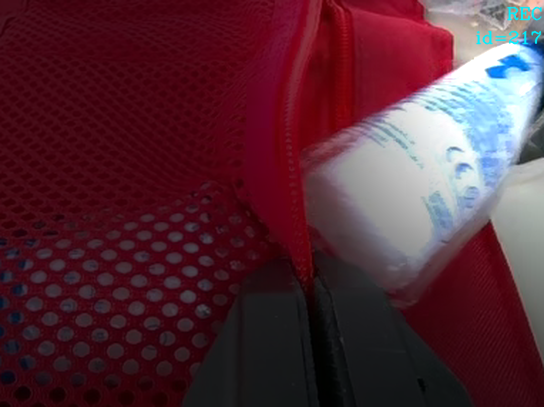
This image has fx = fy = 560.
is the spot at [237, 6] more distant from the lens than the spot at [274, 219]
Yes
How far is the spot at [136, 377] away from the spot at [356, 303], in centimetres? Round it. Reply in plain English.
As the crow flies, the spot at [136, 377] to the spot at [356, 303] is 4 cm.
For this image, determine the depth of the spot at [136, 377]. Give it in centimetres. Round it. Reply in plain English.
The depth of the spot at [136, 377] is 9 cm.
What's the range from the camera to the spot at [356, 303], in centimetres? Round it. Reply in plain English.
The spot at [356, 303] sits 7 cm from the camera.
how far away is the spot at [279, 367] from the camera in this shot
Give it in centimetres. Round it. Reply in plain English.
By my estimate, the spot at [279, 367] is 6 cm from the camera.
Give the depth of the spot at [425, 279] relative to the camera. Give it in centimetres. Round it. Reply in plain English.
The spot at [425, 279] is at a depth of 12 cm.
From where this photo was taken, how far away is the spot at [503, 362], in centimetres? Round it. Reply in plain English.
Measured from the camera, the spot at [503, 362] is 13 cm away.
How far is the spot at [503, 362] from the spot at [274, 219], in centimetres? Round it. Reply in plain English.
The distance separating the spot at [503, 362] and the spot at [274, 219] is roughly 7 cm.
